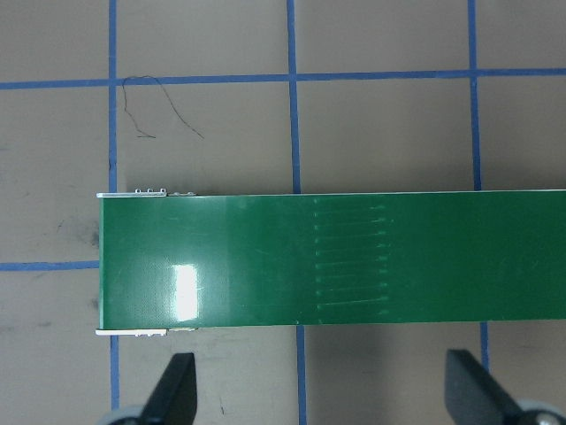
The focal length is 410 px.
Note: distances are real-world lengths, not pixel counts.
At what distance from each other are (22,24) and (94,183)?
0.238 metres

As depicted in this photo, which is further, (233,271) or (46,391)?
(46,391)

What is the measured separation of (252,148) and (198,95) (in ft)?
0.333

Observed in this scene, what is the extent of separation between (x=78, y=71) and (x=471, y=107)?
20.86 inches

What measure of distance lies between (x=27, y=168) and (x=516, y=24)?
686 millimetres

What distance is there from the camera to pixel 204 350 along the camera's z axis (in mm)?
531

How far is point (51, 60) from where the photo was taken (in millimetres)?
546

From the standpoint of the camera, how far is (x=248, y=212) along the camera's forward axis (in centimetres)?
47.1

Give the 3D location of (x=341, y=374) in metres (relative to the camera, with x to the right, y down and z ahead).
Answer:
(0.071, 0.212, 0.531)

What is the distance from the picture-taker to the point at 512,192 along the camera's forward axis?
18.73 inches

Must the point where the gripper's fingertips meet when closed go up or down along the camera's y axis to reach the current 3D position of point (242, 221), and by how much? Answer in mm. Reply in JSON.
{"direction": "up", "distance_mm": 47}

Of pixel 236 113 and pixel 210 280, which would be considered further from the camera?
pixel 236 113

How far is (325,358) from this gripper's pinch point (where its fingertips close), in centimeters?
39.6

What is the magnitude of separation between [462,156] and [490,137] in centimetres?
4.6

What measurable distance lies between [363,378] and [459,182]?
28.6 centimetres

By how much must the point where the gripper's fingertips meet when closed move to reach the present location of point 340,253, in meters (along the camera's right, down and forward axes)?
(0.049, -0.010, 0.310)

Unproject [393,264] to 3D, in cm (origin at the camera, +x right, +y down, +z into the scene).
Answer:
(12.2, 6.0, 47.0)

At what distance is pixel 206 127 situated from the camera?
0.545 meters

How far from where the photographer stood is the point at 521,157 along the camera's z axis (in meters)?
0.547

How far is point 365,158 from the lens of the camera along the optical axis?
0.545 m

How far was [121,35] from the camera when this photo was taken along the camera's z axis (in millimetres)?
548

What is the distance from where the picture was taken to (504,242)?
18.65 inches

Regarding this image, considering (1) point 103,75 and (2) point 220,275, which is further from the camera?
(1) point 103,75

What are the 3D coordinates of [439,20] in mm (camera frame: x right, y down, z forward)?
(208, -259, 554)

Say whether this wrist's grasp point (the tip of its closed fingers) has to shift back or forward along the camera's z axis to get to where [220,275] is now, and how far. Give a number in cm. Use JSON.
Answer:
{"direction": "forward", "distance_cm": 30.8}
